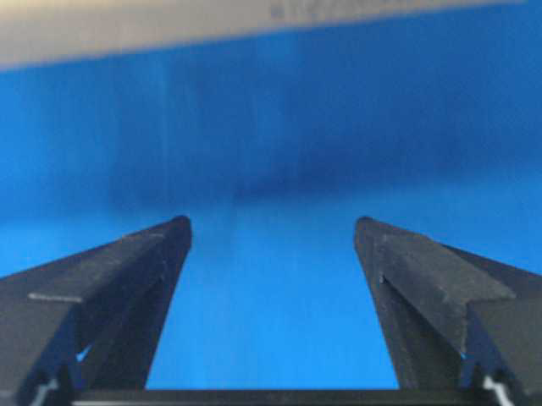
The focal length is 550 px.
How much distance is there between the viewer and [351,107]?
0.18 meters

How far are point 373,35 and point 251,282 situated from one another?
92mm

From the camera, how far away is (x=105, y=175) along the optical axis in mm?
186

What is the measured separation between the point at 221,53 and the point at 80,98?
49 mm

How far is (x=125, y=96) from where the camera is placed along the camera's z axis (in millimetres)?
181

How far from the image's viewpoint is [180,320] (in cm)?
19.5

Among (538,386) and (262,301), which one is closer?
(538,386)

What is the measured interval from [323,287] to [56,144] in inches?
4.06

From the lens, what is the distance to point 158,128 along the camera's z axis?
7.21 inches

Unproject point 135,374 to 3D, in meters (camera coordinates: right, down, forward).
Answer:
(-0.030, 0.037, 0.126)

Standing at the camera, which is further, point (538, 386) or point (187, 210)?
point (187, 210)

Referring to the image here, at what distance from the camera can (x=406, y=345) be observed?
0.12 meters

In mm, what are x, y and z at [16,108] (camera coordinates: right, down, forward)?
(-83, -34, 181)

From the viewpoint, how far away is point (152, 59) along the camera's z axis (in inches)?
7.06

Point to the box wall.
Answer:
[127, 30]

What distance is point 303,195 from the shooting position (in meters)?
0.19

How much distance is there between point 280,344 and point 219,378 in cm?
2.6
